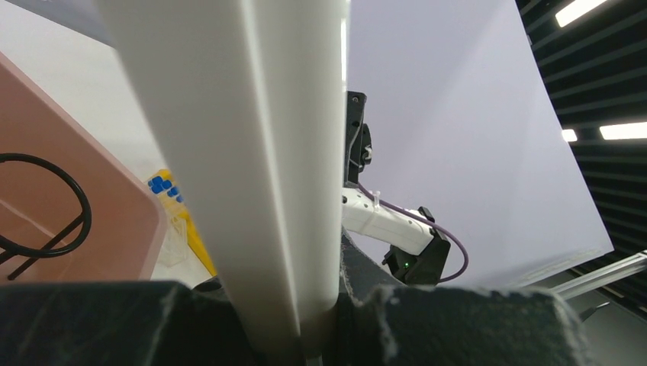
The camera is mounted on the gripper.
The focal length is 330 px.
Tell me if point 535,268 is beyond 20 in from the camera.

Yep

Which is the more faraway one, point 93,198 or point 581,267?

The more distant is point 581,267.

Give me the depth of point 587,161.

It's roughly 112.1 in from the lens.

Could you estimate how far point 627,144 is from the camera?

Point 627,144 sits about 93.2 in away.

Tell me the distance from the camera to point 48,82.

Approximately 18.3 in.

If you measured straight from point 535,268 to point 93,198 with a ruler, what would you get?

My estimate is 45.6 in.

Let me know the depth of point 609,47.

The depth is 82.7 in.

I'm wondering how far point 587,161 is from point 48,82.

It's about 140.6 in.

